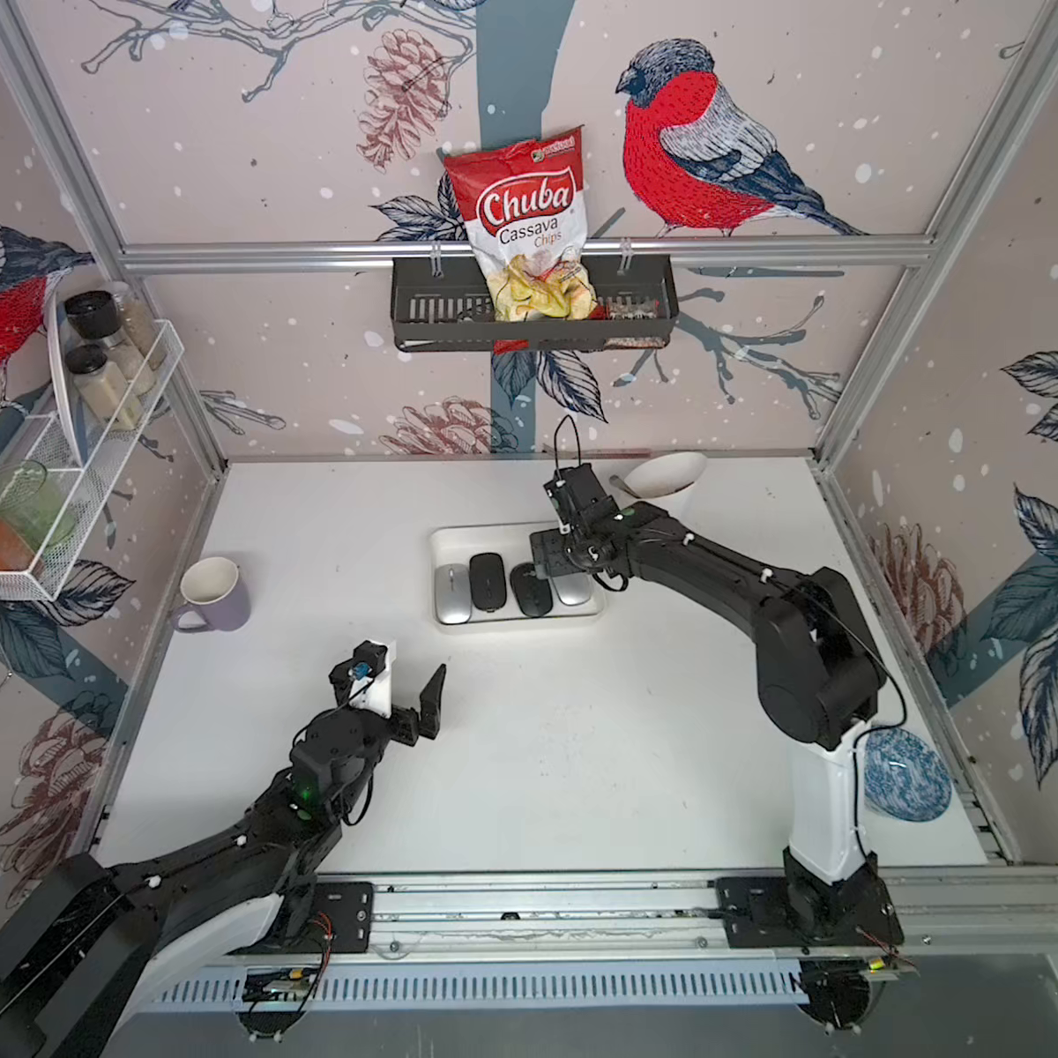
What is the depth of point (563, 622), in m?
0.992
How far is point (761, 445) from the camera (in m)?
1.261
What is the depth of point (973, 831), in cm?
81.0
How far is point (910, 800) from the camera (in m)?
0.814
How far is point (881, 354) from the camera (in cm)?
107.4
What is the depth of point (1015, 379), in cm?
82.4
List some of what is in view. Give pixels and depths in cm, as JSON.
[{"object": "black hanging wire basket", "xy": [440, 304], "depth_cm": 95.0}, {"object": "red Chuba chips bag", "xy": [536, 269], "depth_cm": 86.7}]
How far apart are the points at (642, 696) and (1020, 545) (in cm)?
51.9
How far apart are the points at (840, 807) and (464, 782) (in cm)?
44.8
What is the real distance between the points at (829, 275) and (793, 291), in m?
0.054
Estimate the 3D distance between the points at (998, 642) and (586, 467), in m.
0.617
